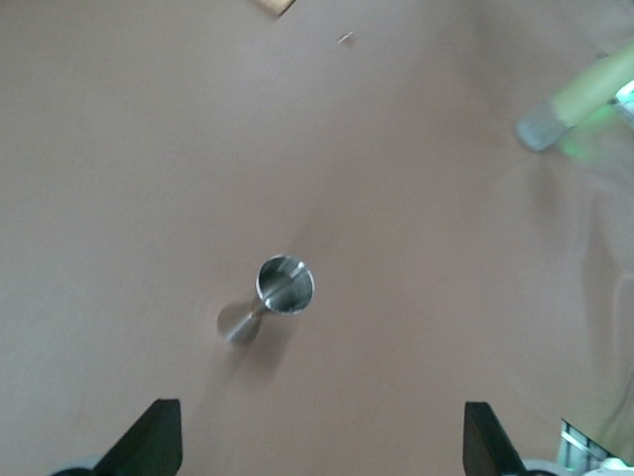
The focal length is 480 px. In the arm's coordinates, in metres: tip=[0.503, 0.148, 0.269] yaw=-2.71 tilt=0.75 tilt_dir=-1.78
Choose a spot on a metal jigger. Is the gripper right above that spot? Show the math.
Metal jigger: at (285, 284)
Spot straight below the gripper: (174, 451)
Error right in the image ≈ 0.055 m
Error up in the image ≈ 0.124 m
Image right, in the arm's axes = (cos(yaw), sin(yaw)) = (cos(-2.71), sin(-2.71)) = (-0.908, -0.418)
Image up, in the arm's axes = (-sin(yaw), cos(yaw)) = (0.418, -0.908)
Move = error right * image right + error up * image up = 0.055 * (-0.908, -0.418) + 0.124 * (0.418, -0.908) = (0.002, -0.136) m
Goal = tip + move = (0.503, 0.148) + (0.002, -0.136) = (0.505, 0.012) m
Length of the move = sqrt(0.002^2 + (-0.136)^2) = 0.136 m
Lined up (within 0.02 m)? 0.136 >= 0.02, so no
